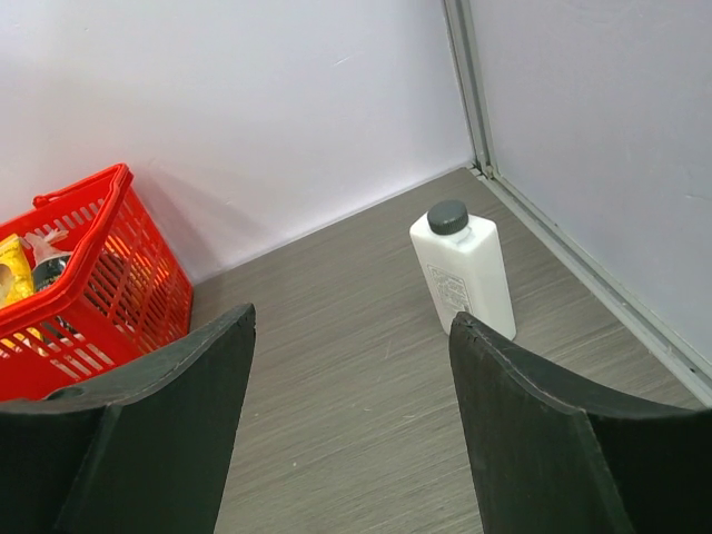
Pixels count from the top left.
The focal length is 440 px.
### Taking depth into account, what's the distance between point <136, 200> and point <106, 132>?
11 cm

### Taking depth into account, what's the distance between point <396, 283> and point <597, 208>?
26 cm

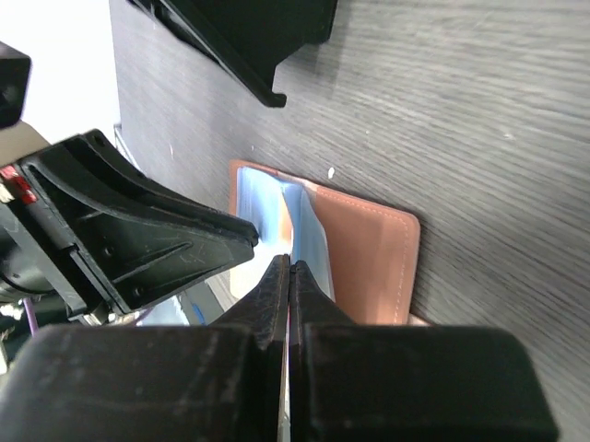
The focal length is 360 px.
### Taking depth into account, what's the distance between point <213, 147> and point <130, 145>?
39 cm

### Taking depth into account, what's the distance between point <232, 52> and point <449, 266>?
11 cm

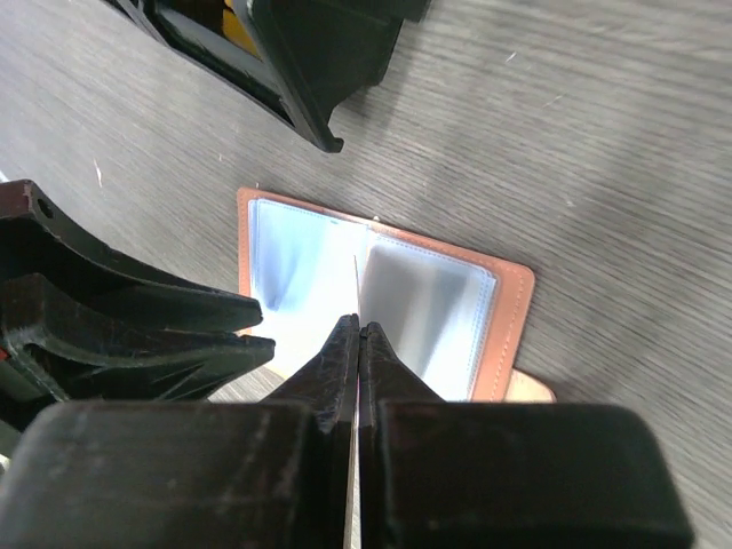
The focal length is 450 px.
### Taking depth into account, what's the distance between point <575, 110> and point <72, 469>?
15 cm

### Taking depth into account, what's the distance between point <53, 172> and point <386, 116>?
38 cm

